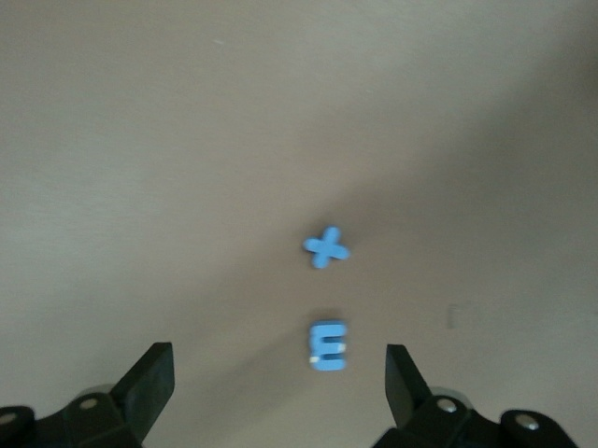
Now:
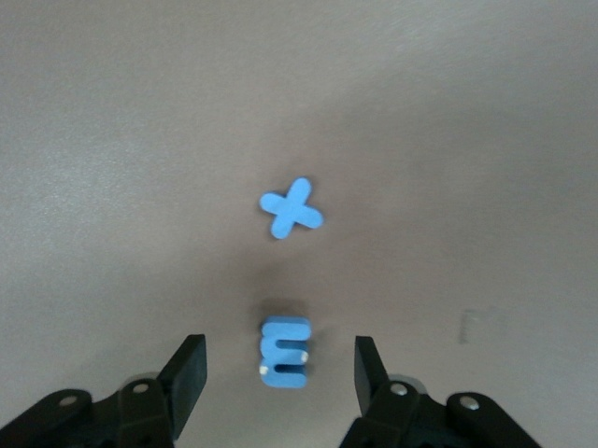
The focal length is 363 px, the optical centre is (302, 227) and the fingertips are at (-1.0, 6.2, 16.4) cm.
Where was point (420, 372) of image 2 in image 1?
[422, 352]
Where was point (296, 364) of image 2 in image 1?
[337, 353]
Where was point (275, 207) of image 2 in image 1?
[314, 247]
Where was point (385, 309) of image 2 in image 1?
[396, 309]
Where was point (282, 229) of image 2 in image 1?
[321, 261]
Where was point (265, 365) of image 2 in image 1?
[314, 355]
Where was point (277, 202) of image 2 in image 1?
[316, 243]
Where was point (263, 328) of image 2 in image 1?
[311, 329]
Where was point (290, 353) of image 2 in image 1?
[331, 345]
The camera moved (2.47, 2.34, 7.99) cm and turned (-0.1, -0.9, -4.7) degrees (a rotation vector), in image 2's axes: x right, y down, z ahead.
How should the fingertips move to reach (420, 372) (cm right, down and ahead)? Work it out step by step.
Same point in image 1: (422, 352)
Lens distortion: small, but there's too little parallax to triangulate reliably
Depth by eye ≈ 19.5 cm
Right of the camera = (x - centre x) · depth / focal length = (420 - 302) · 19.5 / 363 = 6.3 cm
Down from the camera = (y - centre y) · depth / focal length = (372 - 227) · 19.5 / 363 = 7.8 cm
From the fingertips = (right, down, depth) - fingertips = (6.3, 7.8, 19.5) - (-1.0, 6.2, 16.4) = (7.3, 1.6, 3.1) cm
Between the fingers? no
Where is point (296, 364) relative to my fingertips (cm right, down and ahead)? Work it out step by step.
Same point in image 1: (337, 353)
Lens distortion: small
With the camera's turn undone = (337, 353) rotated by (0.1, 0.9, 4.7) degrees = (332, 355)
Parallax in x = 332 - 296 = 36 px
Pixels from centre = 332 - 302 = 30 px
Depth = (focal length · move right - pixels from centre · move ahead) / parallax = (363 · 2.47 - 30 · 7.99) / 36 = (896.61 - 239.7) / 36 = 656.91 / 36 = 18.2 cm
Right of the camera = (x - centre x) · depth / focal length = (296 - 302) · 18.2 / 363 = -0.3 cm
Down from the camera = (y - centre y) · depth / focal length = (364 - 227) · 18.2 / 363 = 6.9 cm
From the fingertips = (right, down, depth) - fingertips = (-0.3, 6.9, 18.2) - (-1.0, 6.2, 16.4) = (0.7, 0.7, 1.8) cm
Between the fingers? no
